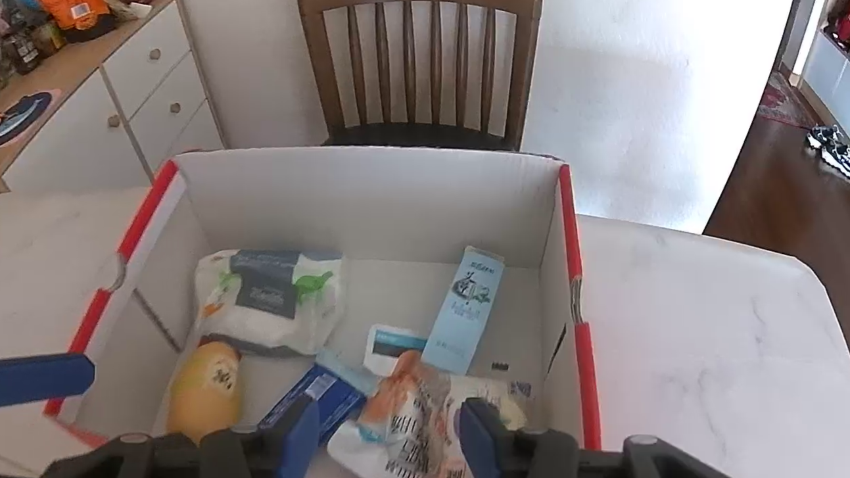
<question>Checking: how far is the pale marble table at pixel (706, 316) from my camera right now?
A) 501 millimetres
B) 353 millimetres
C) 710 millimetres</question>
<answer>B) 353 millimetres</answer>
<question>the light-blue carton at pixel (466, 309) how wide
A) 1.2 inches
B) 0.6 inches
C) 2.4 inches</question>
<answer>A) 1.2 inches</answer>
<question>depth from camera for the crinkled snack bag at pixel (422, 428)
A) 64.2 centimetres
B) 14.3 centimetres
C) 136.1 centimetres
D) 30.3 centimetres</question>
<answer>D) 30.3 centimetres</answer>
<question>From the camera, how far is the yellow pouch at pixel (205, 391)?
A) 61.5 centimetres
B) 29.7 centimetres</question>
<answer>B) 29.7 centimetres</answer>
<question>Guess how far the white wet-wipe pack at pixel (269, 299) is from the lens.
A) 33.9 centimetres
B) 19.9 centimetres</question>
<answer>A) 33.9 centimetres</answer>
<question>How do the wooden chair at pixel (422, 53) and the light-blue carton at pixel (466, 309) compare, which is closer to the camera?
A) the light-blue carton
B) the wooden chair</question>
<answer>A) the light-blue carton</answer>
